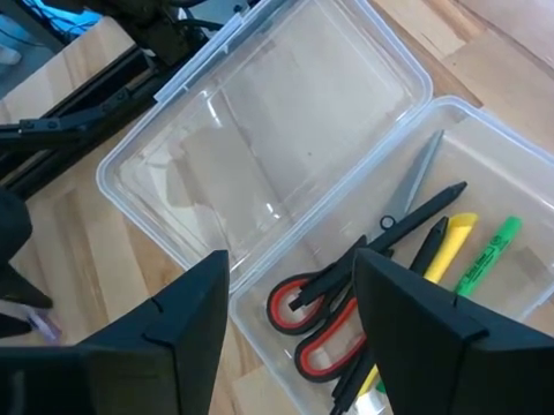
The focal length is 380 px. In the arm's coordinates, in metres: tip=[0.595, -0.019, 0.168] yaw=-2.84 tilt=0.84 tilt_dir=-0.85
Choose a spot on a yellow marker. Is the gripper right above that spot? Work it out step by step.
Yellow marker: at (462, 223)
Going straight down, the gripper lands at: (384, 322)
Gap right in the image: about 0.057 m
Gap up in the image: about 0.060 m
Image right, in the arm's axes = (cos(yaw), sin(yaw)) = (cos(-2.84), sin(-2.84)) = (-0.955, -0.297)
Image up, in the arm's axes = (-sin(yaw), cos(yaw)) = (0.297, -0.955)
Move = gap right * image right + gap up * image up = 0.057 * (-0.955, -0.297) + 0.060 * (0.297, -0.955) = (-0.037, -0.074) m
New position = tip + move = (0.595, -0.019) + (-0.037, -0.074) = (0.558, -0.093) m
Distance to move = sqrt((-0.037)^2 + (-0.074)^2) = 0.083 m
Lined up (within 0.02 m)? 0.083 >= 0.02, so no
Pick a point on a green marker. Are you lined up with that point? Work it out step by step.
Green marker: at (485, 263)
Going straight down, the gripper lands at: (384, 322)
Gap right in the image: about 0.065 m
Gap up in the image: about 0.032 m
Image right, in the arm's axes = (cos(yaw), sin(yaw)) = (cos(-2.84), sin(-2.84)) = (-0.955, -0.297)
Image up, in the arm's axes = (-sin(yaw), cos(yaw)) = (0.297, -0.955)
Move = gap right * image right + gap up * image up = 0.065 * (-0.955, -0.297) + 0.032 * (0.297, -0.955) = (-0.053, -0.050) m
New position = tip + move = (0.595, -0.019) + (-0.053, -0.050) = (0.542, -0.069) m
Distance to move = sqrt((-0.053)^2 + (-0.050)^2) = 0.073 m
Lined up (within 0.02 m)? 0.073 >= 0.02, so no
